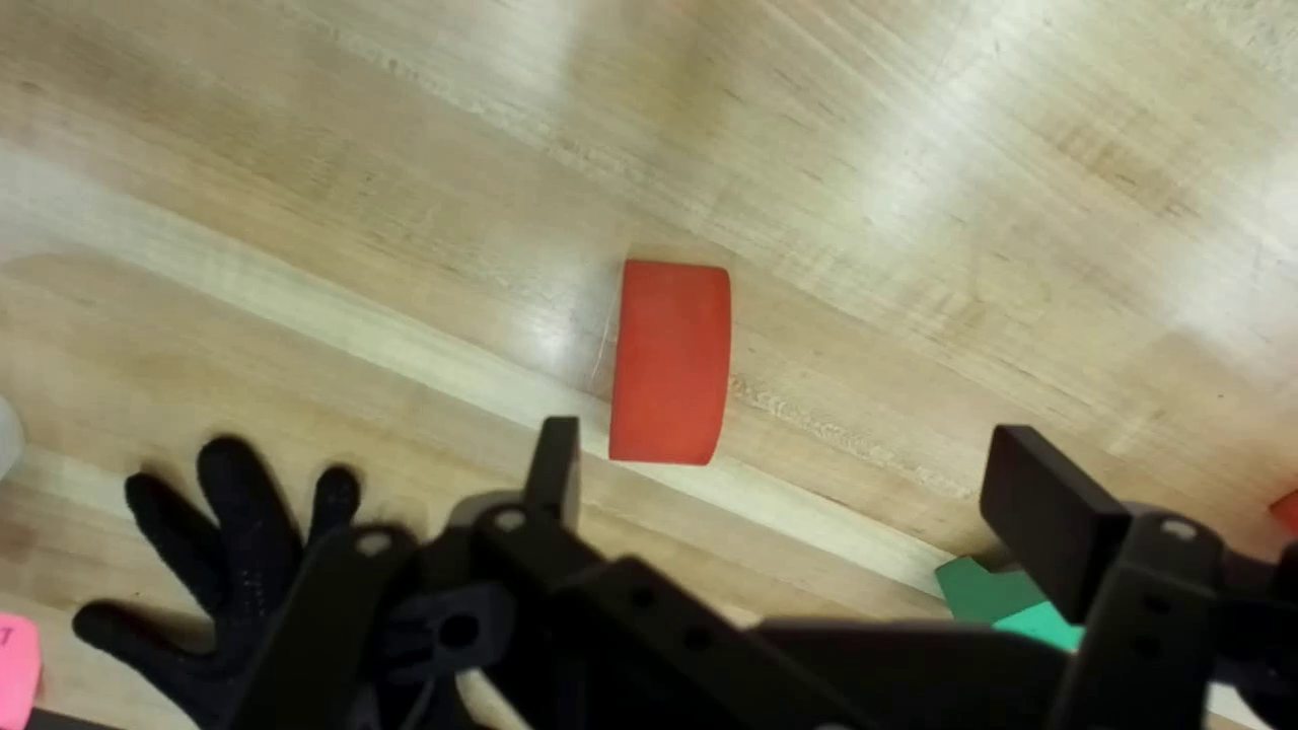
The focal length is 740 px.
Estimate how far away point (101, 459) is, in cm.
31.0
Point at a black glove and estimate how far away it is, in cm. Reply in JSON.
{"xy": [236, 564], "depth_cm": 31.7}
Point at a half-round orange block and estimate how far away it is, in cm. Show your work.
Pixel: (673, 338)
Opposite edges: (664, 461), (680, 264)
Apparent size = √((680 − 664)² + (461 − 264)²) = 198 px
True size ≈ 6.7 cm
Distance from the camera = focal length × true size ÷ apparent size = 740 × 6.7 ÷ 198 = 25.0 cm
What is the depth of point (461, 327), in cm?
27.4
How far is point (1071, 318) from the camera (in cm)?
27.2
